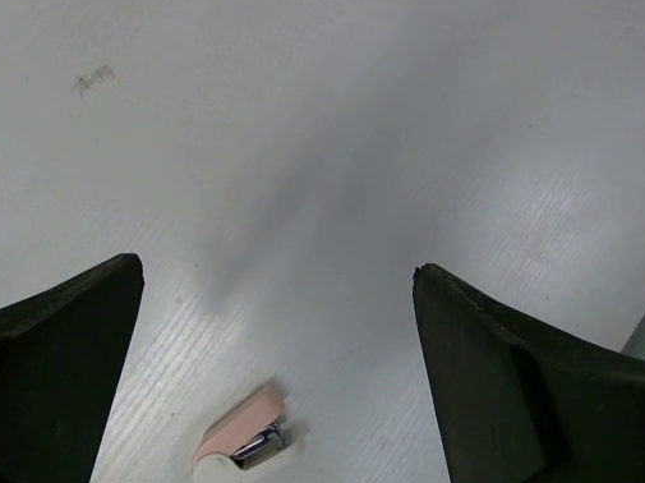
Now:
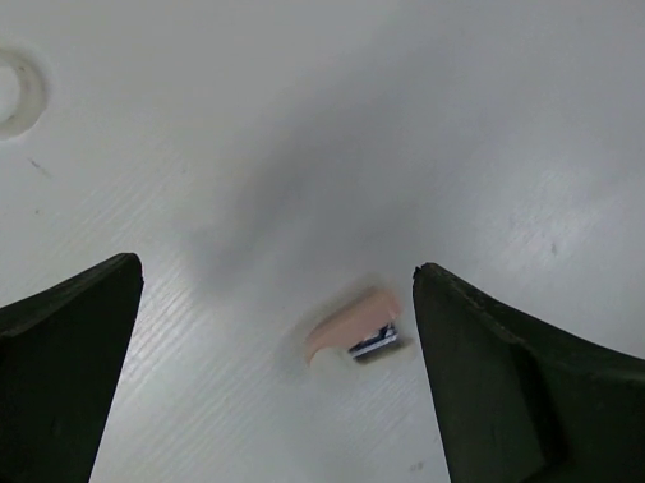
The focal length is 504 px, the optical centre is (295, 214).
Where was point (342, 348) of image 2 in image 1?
[225, 454]
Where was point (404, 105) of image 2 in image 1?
[274, 199]
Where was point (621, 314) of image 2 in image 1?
hidden
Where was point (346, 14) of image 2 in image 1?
[208, 117]
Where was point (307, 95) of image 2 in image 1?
[176, 200]
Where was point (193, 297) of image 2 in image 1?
hidden
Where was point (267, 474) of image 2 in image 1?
out of view
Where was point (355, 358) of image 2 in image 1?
[240, 461]
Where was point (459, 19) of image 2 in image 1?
[321, 108]
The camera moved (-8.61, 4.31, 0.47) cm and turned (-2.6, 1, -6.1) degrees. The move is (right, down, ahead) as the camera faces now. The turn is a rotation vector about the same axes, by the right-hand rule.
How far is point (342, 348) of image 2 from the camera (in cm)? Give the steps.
In image 1: (225, 454)
Lens distortion: small
Corrected for the turn = (225, 454) rotated by (2.6, -1, 6.1) degrees = (194, 418)
Parallax in x = 194 - 342 = -148 px
Pixels from centre = 194 - 295 = -101 px
Depth = (focal length * move right - pixels from centre * move ahead) / parallax = (504 * (-8.61) - (-101) * 0.47) / (-148) = (-4339.44 - (-47.47)) / (-148) = -4291.97 / (-148) = 29.0 cm
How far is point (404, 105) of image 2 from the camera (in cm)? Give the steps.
In image 1: (274, 199)
Lens distortion: small
Corrected for the turn = (274, 199) rotated by (2.6, -1, 6.1) degrees = (268, 173)
Parallax in x = 268 - 404 = -136 px
Pixels from centre = 268 - 295 = -27 px
Depth = (focal length * move right - pixels from centre * move ahead) / parallax = (504 * (-8.61) - (-27) * 0.47) / (-136) = (-4339.44 - (-12.69)) / (-136) = -4326.75 / (-136) = 31.8 cm
